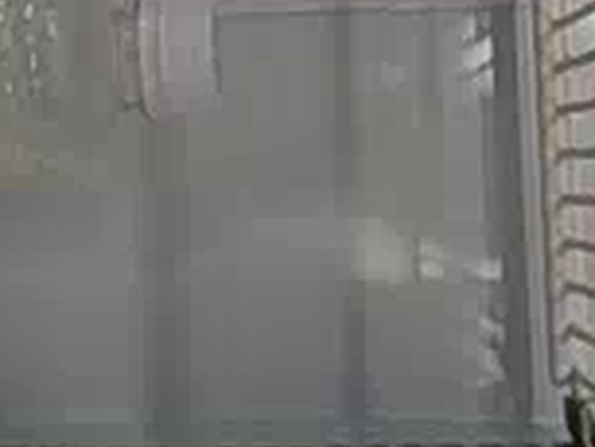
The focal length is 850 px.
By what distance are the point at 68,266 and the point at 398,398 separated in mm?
154

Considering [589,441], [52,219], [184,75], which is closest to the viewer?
[184,75]

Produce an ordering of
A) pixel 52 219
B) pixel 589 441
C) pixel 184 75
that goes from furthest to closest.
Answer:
1. pixel 52 219
2. pixel 589 441
3. pixel 184 75

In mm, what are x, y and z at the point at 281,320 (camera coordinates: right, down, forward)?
(-8, 41, 372)

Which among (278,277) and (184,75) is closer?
(184,75)

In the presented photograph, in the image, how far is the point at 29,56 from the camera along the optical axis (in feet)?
0.61

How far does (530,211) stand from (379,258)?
0.224ft

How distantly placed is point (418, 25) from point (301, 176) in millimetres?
82

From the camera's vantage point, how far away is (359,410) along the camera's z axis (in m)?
0.37

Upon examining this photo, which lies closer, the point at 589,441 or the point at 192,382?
the point at 589,441

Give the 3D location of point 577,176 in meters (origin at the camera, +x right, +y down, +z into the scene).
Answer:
(0.110, -0.019, 0.344)

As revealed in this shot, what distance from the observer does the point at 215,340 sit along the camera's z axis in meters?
0.37

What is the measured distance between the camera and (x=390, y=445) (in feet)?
1.10

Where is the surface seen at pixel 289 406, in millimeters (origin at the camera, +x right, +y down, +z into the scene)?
(-5, 78, 372)

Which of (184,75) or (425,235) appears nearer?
(184,75)

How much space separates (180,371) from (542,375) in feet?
0.50

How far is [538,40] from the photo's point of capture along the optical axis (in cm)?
33.8

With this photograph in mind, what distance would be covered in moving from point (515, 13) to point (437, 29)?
0.110ft

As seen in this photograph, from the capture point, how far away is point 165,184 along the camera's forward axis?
365 mm

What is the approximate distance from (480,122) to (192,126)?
0.12 m

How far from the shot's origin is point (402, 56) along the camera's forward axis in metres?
0.36

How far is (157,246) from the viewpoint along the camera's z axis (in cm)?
36.8

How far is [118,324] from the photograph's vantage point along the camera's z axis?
370 millimetres
